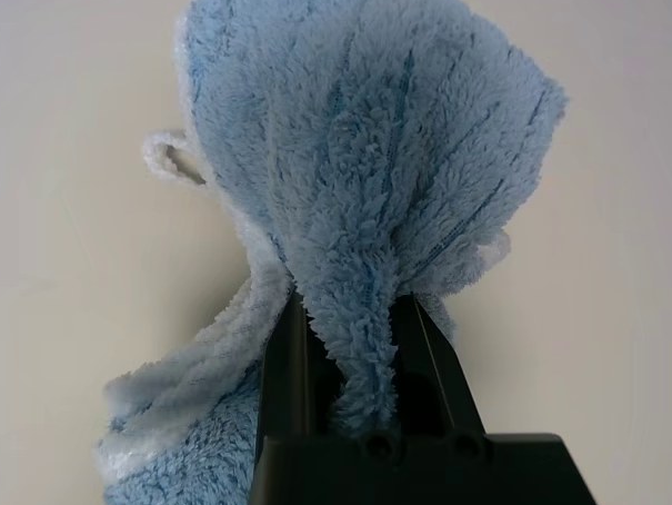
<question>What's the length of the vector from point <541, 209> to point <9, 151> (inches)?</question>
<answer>about 9.3 in</answer>
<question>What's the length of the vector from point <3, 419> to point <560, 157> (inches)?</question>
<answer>about 10.7 in</answer>
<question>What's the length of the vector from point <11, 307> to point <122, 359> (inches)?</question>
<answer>about 1.9 in</answer>
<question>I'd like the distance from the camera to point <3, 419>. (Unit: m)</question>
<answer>about 0.169 m</answer>
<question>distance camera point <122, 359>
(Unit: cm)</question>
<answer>about 17.7 cm</answer>
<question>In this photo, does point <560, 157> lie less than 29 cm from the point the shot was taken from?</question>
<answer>yes</answer>
